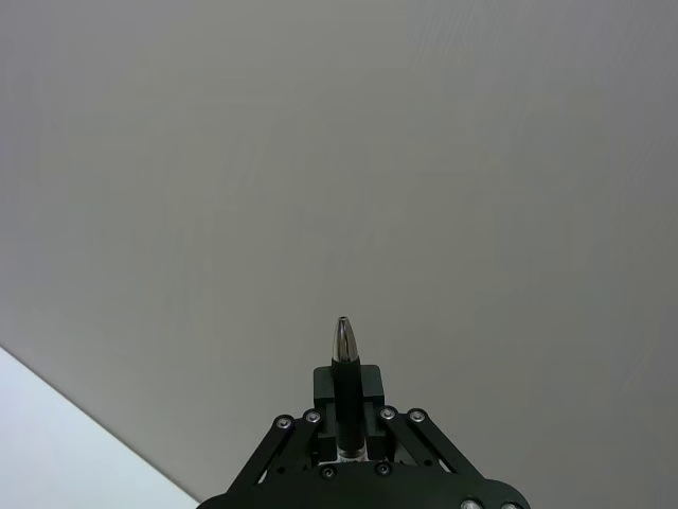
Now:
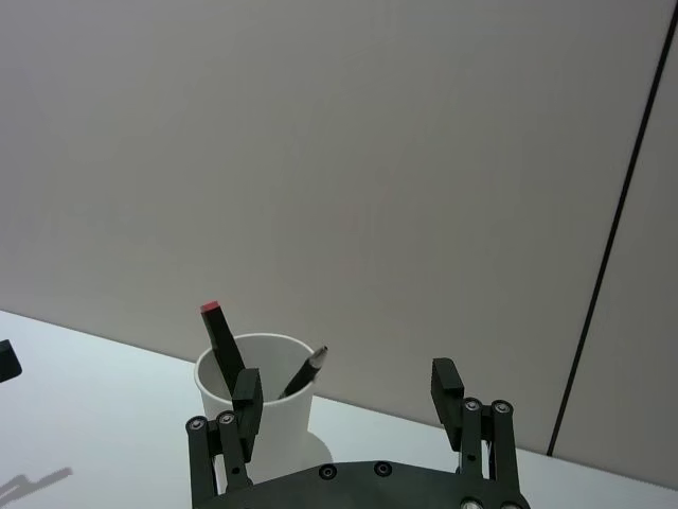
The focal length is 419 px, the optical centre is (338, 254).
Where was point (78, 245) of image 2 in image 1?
[51, 273]
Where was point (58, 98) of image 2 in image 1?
[60, 96]
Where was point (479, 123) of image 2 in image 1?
[658, 383]
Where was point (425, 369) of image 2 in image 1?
out of view
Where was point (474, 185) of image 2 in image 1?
[609, 454]
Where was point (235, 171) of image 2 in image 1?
[260, 278]
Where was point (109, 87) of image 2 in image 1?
[124, 107]
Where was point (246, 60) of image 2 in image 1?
[317, 145]
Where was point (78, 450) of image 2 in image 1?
out of view
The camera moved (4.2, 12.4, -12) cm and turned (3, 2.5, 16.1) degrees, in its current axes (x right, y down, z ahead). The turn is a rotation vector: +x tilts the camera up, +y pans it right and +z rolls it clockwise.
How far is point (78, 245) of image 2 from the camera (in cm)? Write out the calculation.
Match in image 1: (51, 273)
Lens distortion: small
Without the rotation = (51, 273) rotated by (-3, -2.5, -16.1) degrees = (41, 381)
Shift in y = 381 - 245 = 136 px
Pixels from centre = 381 - 254 = 127 px
Depth = (focal length * move down - pixels from centre * move ahead) / shift = (419 * 12.4 - 127 * (-12)) / 136 = (5195.6 - (-1524)) / 136 = 6719.6 / 136 = 49.4 cm
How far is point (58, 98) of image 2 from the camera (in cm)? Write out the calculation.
Match in image 1: (60, 96)
Lens distortion: small
Without the rotation = (60, 96) rotated by (-3, -2.5, -16.1) degrees = (6, 202)
Shift in y = 202 - 98 = 104 px
Pixels from centre = 202 - 254 = -52 px
Depth = (focal length * move down - pixels from centre * move ahead) / shift = (419 * 12.4 - (-52) * (-12)) / 104 = (5195.6 - 624) / 104 = 4571.6 / 104 = 44.0 cm
